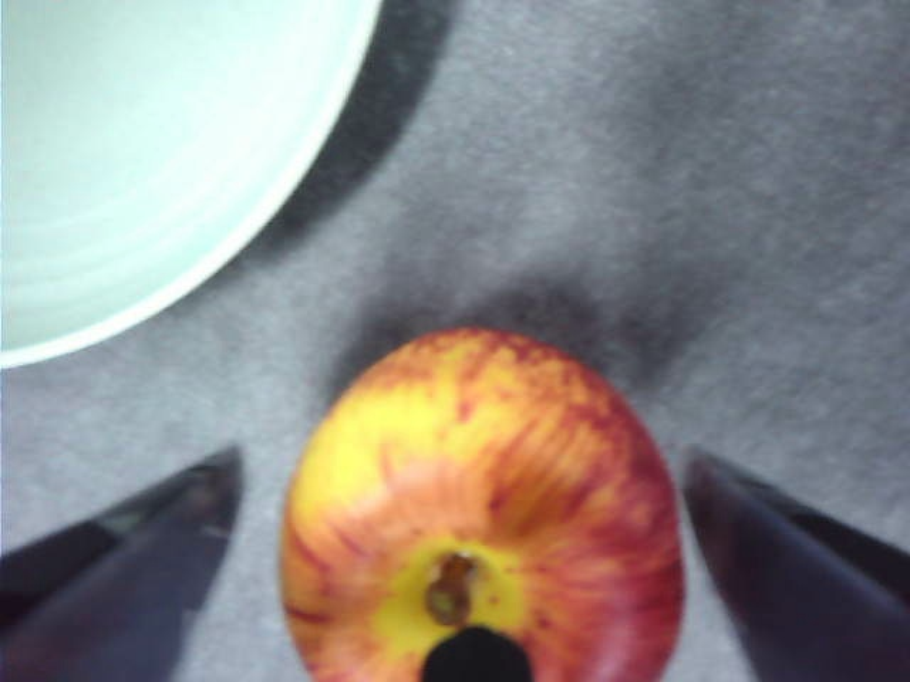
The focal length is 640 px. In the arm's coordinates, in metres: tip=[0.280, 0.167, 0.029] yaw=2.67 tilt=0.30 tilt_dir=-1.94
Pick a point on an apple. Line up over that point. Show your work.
Apple: pixel (477, 498)
Where the gripper would land: (465, 462)
Gap right in the picture ≈ 0.002 m
Gap up in the picture ≈ 0.007 m (as if seen from straight overhead; perspective puts the point's pixel below the landing spot)
Picture right, in the arm's axes = (cos(yaw), sin(yaw)) = (cos(2.67), sin(2.67)) = (-0.891, 0.454)
Picture up, in the arm's axes = (-sin(yaw), cos(yaw)) = (-0.454, -0.891)
Move = gap right · picture right + gap up · picture up = 0.002 · (-0.891, 0.454) + 0.007 · (-0.454, -0.891) = (-0.005, -0.005) m
New position = tip + move = (0.280, 0.167) + (-0.005, -0.005) = (0.275, 0.162) m
Distance to move = √((-0.005)² + (-0.005)²) = 0.007 m
Lined up before the move (within 0.02 m)? 0.007 < 0.02, so yes
